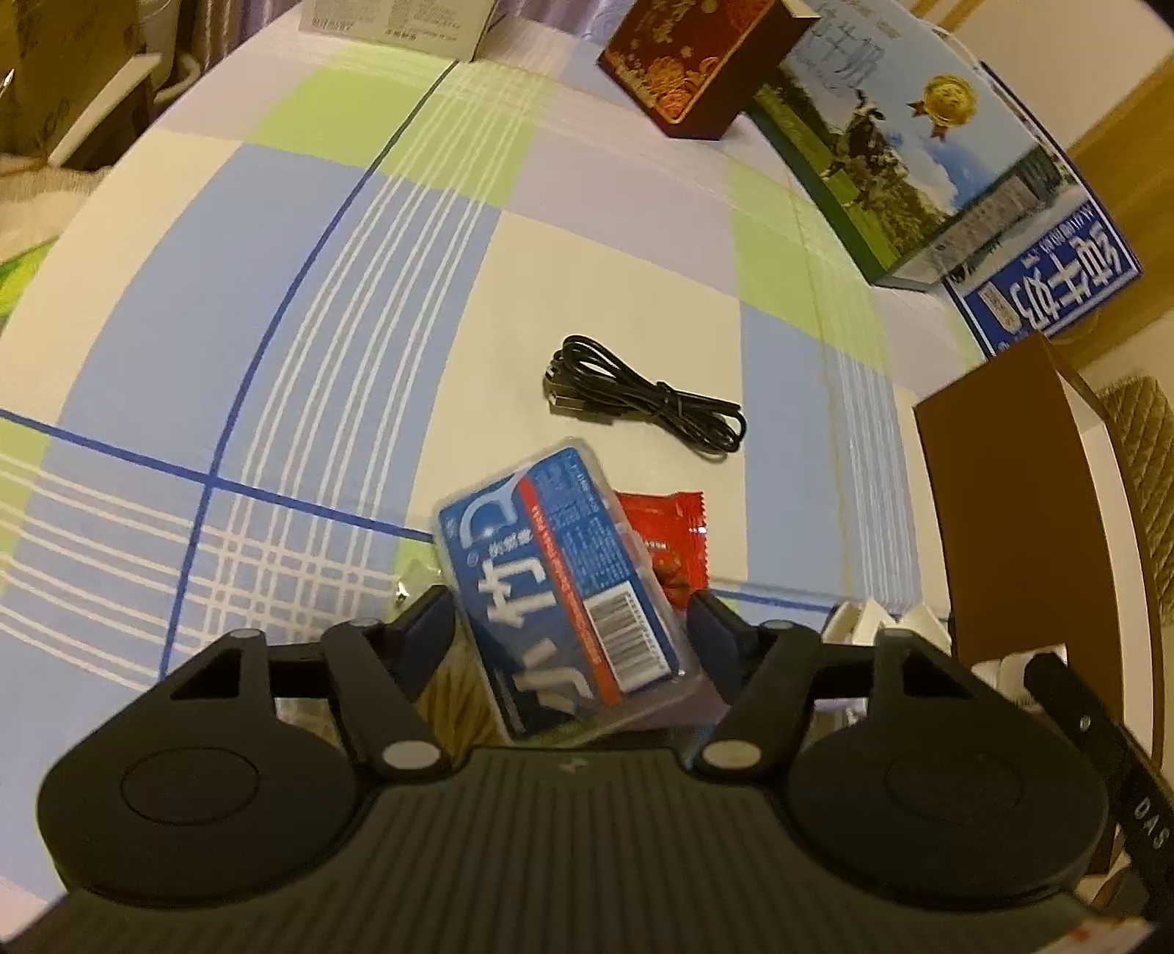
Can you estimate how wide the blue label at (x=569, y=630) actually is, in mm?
47

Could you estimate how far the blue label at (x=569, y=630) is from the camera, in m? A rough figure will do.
0.13

